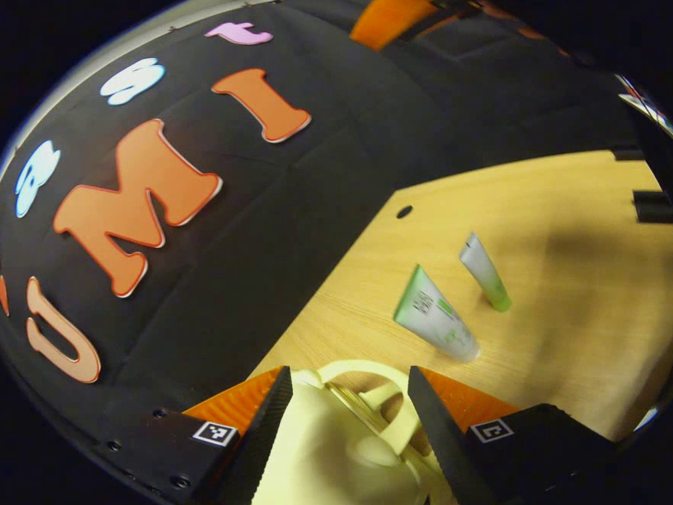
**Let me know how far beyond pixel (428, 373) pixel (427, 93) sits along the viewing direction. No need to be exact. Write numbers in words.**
forty centimetres

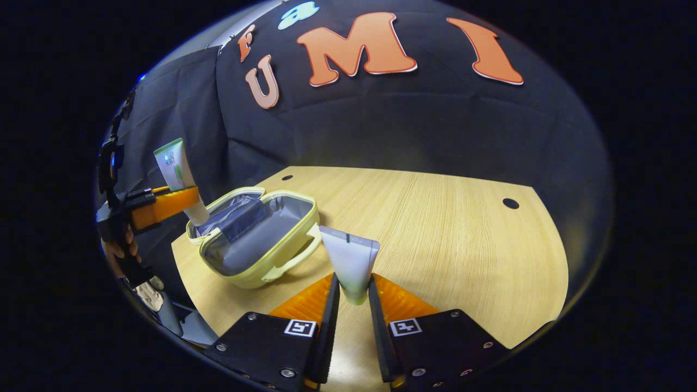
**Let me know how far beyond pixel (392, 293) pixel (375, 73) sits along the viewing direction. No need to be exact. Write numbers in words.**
twenty-four centimetres

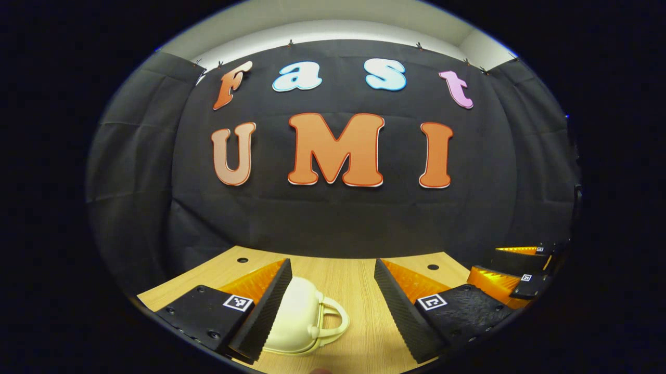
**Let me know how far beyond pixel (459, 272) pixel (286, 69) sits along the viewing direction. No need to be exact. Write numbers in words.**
eight centimetres

